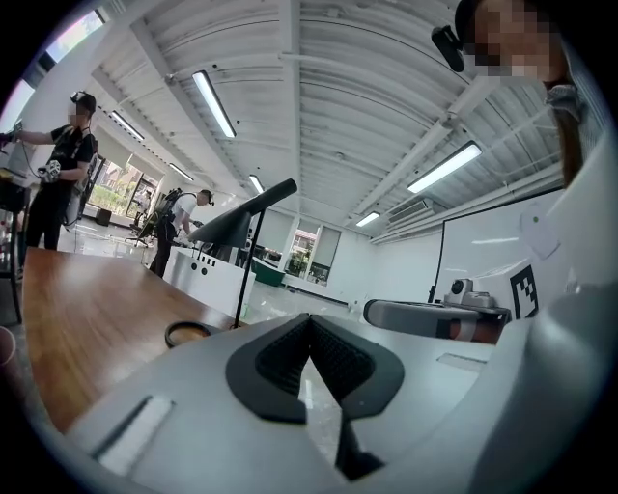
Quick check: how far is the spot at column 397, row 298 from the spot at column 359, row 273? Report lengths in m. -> 1.472 meters.
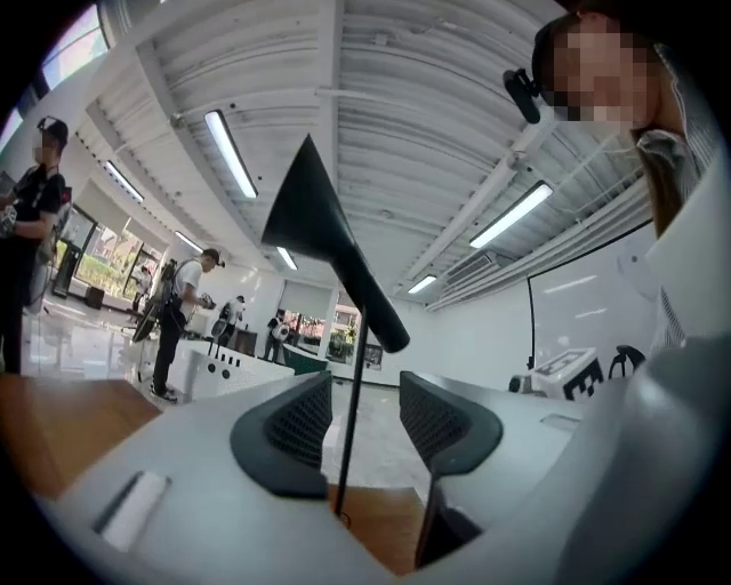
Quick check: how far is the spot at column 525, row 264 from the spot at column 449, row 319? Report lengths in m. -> 2.750 meters.
